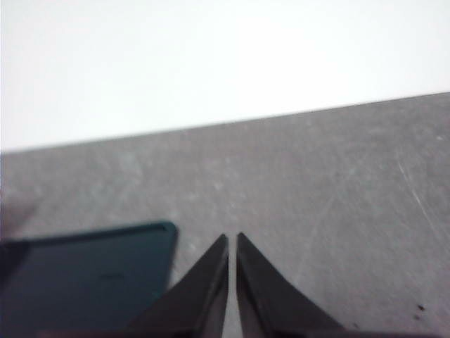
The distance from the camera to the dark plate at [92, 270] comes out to 38 centimetres.
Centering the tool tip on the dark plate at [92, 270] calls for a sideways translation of 16 centimetres to the left.
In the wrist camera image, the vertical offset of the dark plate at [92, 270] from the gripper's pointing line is 18 centimetres down.
